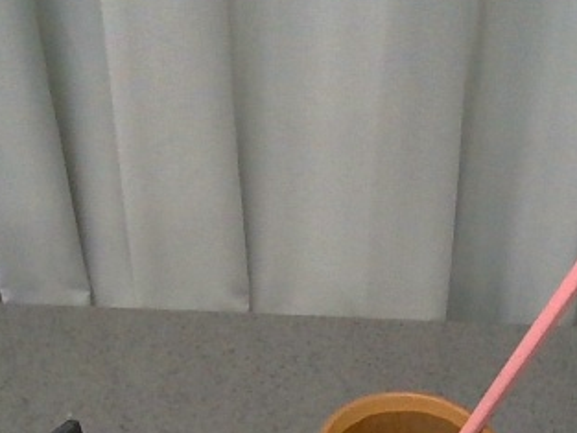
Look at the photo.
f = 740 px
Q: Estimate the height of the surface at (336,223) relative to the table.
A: 8.6 cm.
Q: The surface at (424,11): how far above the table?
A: 25.5 cm.
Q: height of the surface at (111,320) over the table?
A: 0.0 cm.
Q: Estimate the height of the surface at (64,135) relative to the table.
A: 15.1 cm.
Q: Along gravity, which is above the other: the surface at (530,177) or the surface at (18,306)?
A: The surface at (530,177).
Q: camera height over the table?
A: 35.5 cm.
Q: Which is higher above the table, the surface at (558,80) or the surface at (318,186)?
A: The surface at (558,80).
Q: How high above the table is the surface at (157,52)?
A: 22.7 cm.
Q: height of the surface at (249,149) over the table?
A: 14.1 cm.
